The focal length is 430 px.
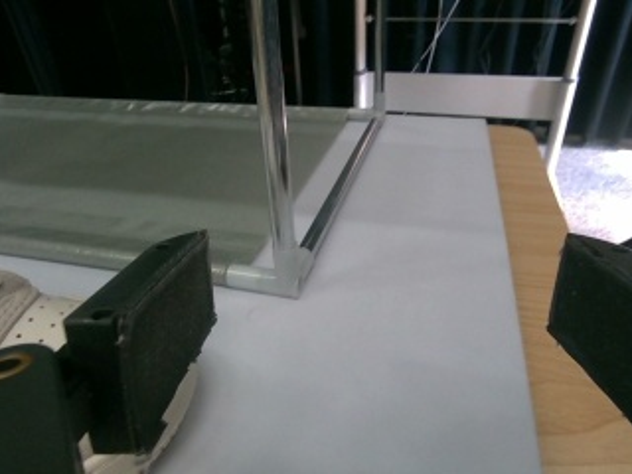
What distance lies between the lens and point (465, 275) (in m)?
0.21

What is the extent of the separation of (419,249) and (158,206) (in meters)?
0.17

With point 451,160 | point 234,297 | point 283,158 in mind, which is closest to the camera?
point 283,158

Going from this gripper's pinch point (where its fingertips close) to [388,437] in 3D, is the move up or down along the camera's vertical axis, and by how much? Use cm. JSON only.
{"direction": "down", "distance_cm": 5.9}

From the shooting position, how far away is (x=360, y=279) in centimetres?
21.0

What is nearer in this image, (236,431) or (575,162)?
(236,431)

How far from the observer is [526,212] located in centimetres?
26.7

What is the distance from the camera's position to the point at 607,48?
5.641 ft

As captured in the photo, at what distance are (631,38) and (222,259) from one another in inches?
86.06

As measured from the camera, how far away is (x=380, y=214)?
261 mm

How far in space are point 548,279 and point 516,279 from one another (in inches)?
0.64

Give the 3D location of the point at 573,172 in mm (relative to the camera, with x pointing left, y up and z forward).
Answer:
(-1107, 276, 1776)

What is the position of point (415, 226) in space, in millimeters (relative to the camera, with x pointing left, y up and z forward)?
(-58, 6, 248)

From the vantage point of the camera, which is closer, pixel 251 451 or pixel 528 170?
pixel 251 451

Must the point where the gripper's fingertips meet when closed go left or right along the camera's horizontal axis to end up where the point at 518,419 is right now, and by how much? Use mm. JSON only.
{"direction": "right", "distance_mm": 54}

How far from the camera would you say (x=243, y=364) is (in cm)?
16.9

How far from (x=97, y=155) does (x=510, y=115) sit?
5.229ft

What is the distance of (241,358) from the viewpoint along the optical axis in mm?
172

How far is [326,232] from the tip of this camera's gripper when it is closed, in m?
0.13

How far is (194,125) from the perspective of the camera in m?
0.42

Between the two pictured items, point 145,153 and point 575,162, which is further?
point 575,162

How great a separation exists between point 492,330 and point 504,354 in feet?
0.04

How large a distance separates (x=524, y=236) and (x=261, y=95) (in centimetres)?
17.2

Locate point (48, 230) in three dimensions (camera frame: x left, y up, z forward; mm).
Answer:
(158, 4, 261)

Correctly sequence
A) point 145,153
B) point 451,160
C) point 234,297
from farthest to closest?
point 145,153 → point 451,160 → point 234,297

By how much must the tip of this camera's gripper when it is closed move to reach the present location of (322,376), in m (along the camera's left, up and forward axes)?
(0.012, -0.046, 0.050)

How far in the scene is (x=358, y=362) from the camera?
16.7cm
